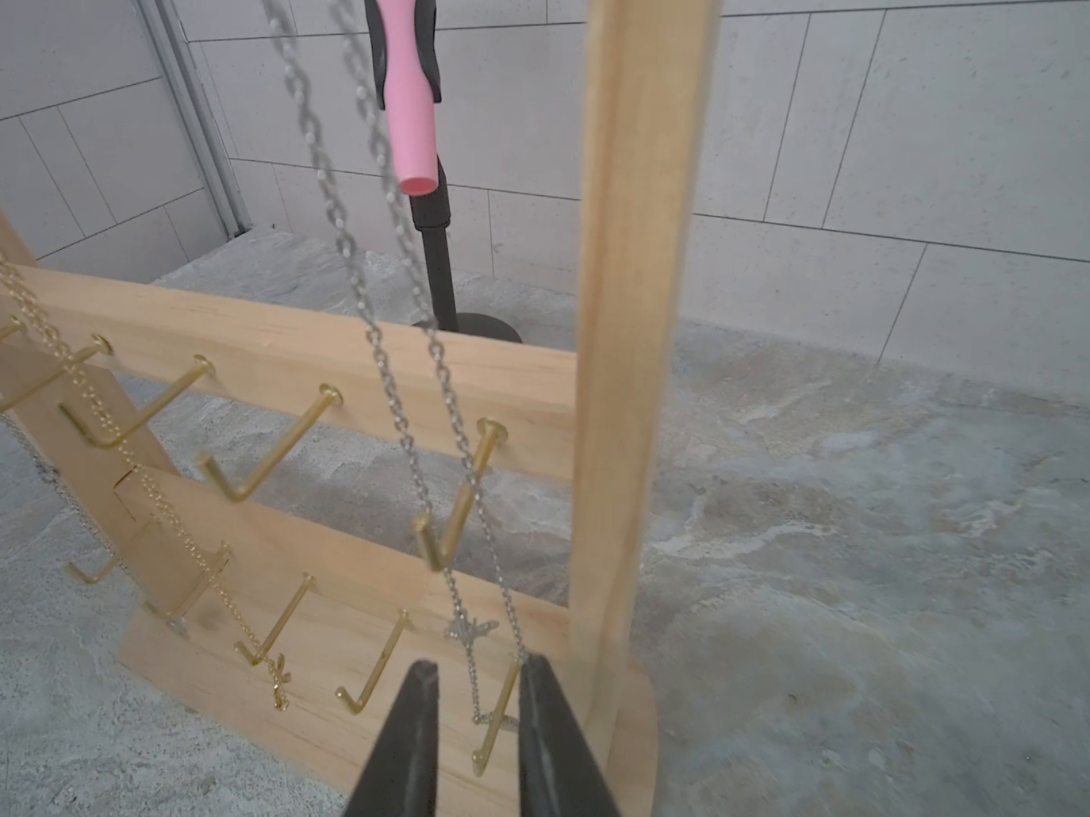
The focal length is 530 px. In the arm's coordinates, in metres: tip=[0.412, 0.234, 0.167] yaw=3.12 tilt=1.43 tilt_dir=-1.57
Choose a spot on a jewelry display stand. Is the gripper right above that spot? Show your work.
Jewelry display stand: pixel (628, 285)
Going straight down, the gripper lands: below the image
Offset right in the image: about 0.026 m
Offset up in the image: about 0.014 m
Image right, in the arm's axes = (cos(yaw), sin(yaw)) = (cos(3.12), sin(3.12)) = (-1.000, 0.022)
Image up, in the arm's axes = (-sin(yaw), cos(yaw)) = (-0.022, -1.000)
Move = offset right * image right + offset up * image up = 0.026 * (-1.000, 0.022) + 0.014 * (-0.022, -1.000) = (-0.026, -0.013) m
New position = tip + move = (0.412, 0.234) + (-0.026, -0.013) = (0.386, 0.221) m
Distance to move = sqrt((-0.026)^2 + (-0.013)^2) = 0.029 m
Lined up (within 0.02 m)? 0.029 >= 0.02, so no
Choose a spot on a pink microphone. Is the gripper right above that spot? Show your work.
Pink microphone: pixel (401, 36)
Going straight down, the gripper lands: below the image
Offset right in the image: about -0.031 m
Offset up in the image: about 0.254 m
Image right, in the arm's axes = (cos(yaw), sin(yaw)) = (cos(3.12), sin(3.12)) = (-1.000, 0.022)
Image up, in the arm's axes = (-sin(yaw), cos(yaw)) = (-0.022, -1.000)
Move = offset right * image right + offset up * image up = -0.031 * (-1.000, 0.022) + 0.254 * (-0.022, -1.000) = (0.025, -0.255) m
New position = tip + move = (0.412, 0.234) + (0.025, -0.255) = (0.437, -0.021) m
Distance to move = sqrt(0.025^2 + (-0.255)^2) = 0.256 m
Lined up (within 0.02 m)? 0.256 >= 0.02, so no
